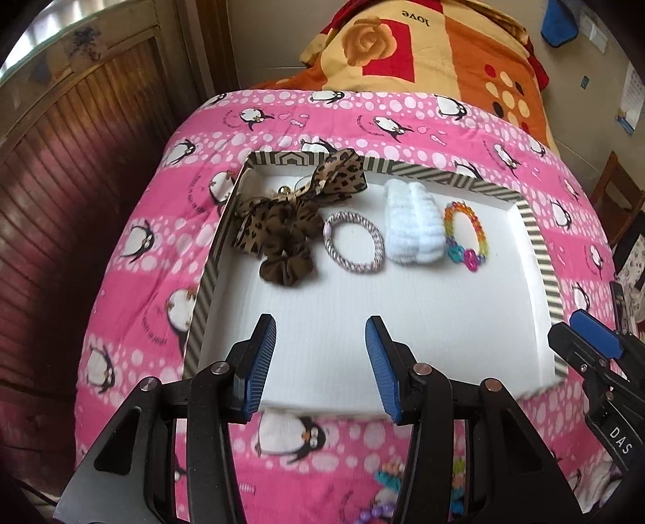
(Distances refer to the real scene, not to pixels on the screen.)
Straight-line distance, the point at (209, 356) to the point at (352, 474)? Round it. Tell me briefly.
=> Roughly 0.14 m in a straight line.
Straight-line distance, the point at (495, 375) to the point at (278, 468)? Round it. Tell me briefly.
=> Roughly 0.20 m in a straight line.
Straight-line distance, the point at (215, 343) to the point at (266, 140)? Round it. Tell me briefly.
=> Roughly 0.23 m in a straight line.
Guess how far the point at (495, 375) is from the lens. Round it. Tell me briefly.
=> About 0.17 m.
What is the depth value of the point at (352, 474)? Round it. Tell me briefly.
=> Around 0.14 m.
